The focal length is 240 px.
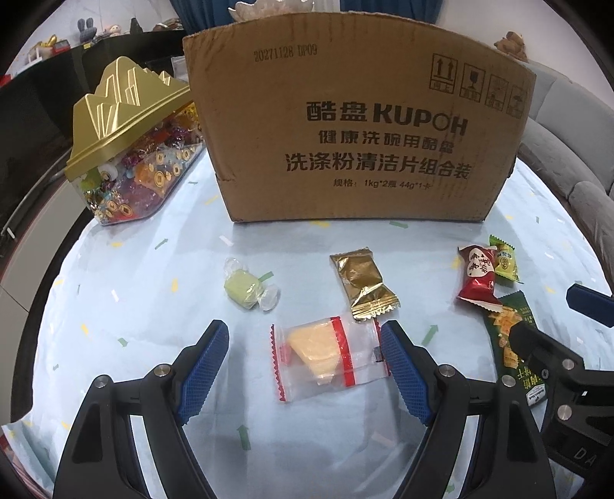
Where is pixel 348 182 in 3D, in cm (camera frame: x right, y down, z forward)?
(3.0, -5.4, 15.4)

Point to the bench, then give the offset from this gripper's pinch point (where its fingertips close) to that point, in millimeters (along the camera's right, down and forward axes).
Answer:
(115, 307), offset (-155, 4, 15)

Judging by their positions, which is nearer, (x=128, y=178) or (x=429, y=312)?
(x=429, y=312)

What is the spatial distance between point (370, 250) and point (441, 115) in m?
0.106

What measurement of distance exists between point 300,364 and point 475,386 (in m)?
0.084

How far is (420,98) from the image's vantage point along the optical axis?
0.099 m

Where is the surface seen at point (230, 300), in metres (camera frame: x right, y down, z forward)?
(-0.048, 0.026, 0.146)

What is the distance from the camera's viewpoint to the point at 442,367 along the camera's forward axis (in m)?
0.072

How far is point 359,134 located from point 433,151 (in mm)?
52

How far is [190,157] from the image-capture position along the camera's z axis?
0.275 meters

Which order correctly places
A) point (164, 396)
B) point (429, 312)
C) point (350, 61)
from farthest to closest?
point (429, 312) > point (350, 61) > point (164, 396)

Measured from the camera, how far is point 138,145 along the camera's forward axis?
6.83 inches

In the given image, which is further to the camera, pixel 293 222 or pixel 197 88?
pixel 293 222

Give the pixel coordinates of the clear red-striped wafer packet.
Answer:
[330,355]

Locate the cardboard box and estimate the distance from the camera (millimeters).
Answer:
[357,123], 118 millimeters

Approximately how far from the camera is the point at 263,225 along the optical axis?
0.612 ft

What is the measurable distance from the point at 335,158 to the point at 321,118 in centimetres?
2.9

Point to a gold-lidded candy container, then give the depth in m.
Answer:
(131, 154), 0.169 m

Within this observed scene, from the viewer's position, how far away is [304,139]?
0.422ft

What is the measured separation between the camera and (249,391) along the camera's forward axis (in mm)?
110

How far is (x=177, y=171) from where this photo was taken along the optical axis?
24.7 cm
